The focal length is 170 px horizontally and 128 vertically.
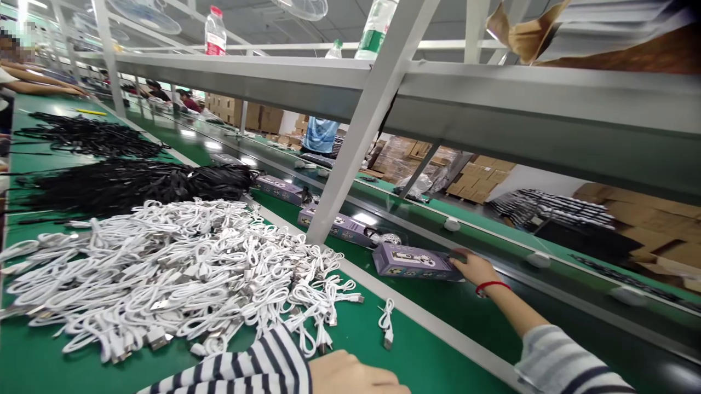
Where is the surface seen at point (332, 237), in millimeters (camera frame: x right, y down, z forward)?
(-52, 156, 506)

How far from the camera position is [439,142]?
0.939 meters

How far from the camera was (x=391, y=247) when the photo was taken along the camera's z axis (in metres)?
0.428

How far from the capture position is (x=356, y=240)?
0.486 meters

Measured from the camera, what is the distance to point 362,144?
0.299 m

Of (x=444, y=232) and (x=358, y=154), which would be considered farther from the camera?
(x=444, y=232)

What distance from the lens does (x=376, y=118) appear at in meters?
0.280

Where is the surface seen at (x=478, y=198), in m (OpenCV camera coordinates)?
(3.700, 0.062, 4.934)

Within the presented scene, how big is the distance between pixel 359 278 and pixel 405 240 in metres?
0.204

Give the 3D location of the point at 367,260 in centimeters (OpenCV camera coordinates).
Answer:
(5.4, 24.9, 51.0)

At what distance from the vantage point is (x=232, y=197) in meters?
0.528

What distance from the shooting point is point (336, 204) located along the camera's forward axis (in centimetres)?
36.3

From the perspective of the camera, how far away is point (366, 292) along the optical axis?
0.340 m

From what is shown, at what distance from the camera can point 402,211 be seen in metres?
1.151

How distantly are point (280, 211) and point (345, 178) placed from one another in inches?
17.98

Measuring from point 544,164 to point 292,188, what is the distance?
1031 millimetres

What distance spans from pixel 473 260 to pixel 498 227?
0.964 metres

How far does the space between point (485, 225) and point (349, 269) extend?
3.455 ft

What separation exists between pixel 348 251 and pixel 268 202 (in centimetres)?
40.2
